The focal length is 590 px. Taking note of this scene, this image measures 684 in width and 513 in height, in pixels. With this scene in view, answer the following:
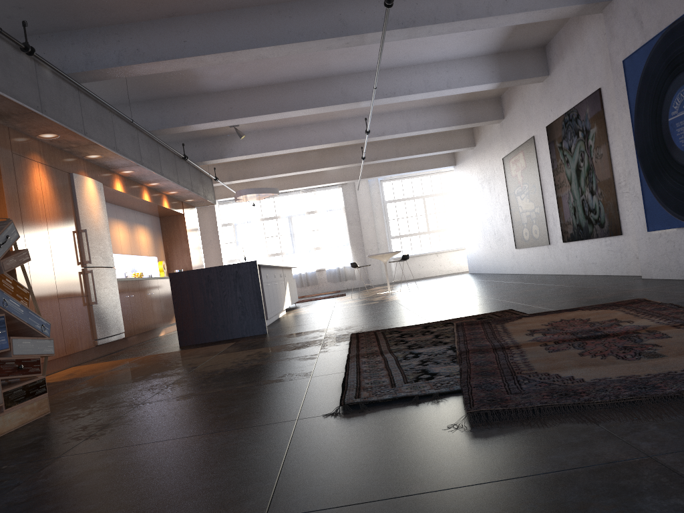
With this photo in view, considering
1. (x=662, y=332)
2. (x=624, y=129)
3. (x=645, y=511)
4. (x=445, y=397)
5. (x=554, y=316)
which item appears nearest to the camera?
(x=645, y=511)

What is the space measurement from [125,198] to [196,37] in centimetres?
394

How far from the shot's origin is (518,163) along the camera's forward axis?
41.1 feet

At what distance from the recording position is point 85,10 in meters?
6.62

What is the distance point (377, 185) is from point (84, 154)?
14250mm

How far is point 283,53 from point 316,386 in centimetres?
523

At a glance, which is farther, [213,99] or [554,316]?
[213,99]

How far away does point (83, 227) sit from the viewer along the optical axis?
776cm

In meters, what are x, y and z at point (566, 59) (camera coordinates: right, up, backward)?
(3.16, 3.35, -9.41)

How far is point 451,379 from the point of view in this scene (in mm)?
2997

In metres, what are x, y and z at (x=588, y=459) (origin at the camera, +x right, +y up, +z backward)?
(0.65, -0.56, -1.72)

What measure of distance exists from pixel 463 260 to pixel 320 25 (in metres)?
15.4

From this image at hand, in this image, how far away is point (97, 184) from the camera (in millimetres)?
8357

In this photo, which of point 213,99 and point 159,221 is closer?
point 213,99

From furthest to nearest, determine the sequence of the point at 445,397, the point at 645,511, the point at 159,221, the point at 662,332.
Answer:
the point at 159,221
the point at 662,332
the point at 445,397
the point at 645,511

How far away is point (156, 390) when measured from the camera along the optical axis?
4.26 m

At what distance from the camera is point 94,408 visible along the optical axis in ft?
12.7

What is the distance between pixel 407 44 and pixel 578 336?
6698 mm

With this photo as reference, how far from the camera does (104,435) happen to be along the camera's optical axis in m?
3.01

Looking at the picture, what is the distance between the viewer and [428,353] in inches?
155

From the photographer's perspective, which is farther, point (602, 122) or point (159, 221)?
point (159, 221)

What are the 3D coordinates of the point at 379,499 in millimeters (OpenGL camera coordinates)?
(36, -646, -1662)

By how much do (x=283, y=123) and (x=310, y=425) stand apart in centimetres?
1081
